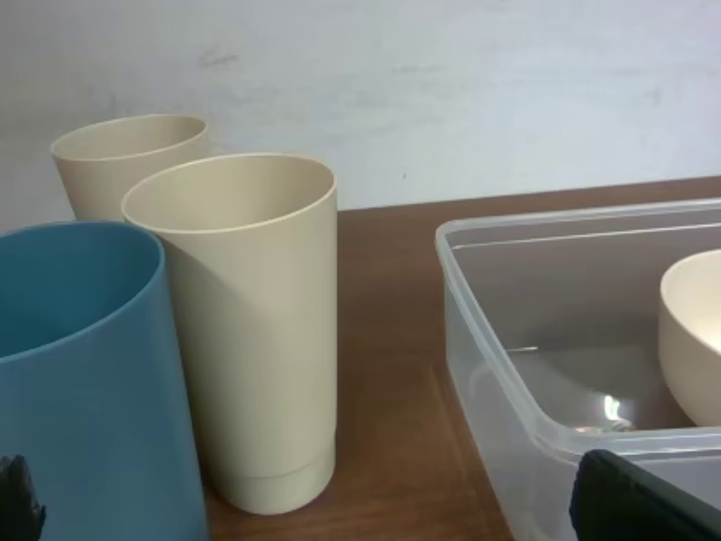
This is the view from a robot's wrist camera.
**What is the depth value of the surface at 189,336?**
~233 mm.

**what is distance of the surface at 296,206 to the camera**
~273 mm.

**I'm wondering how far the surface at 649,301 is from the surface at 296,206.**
~258 mm.

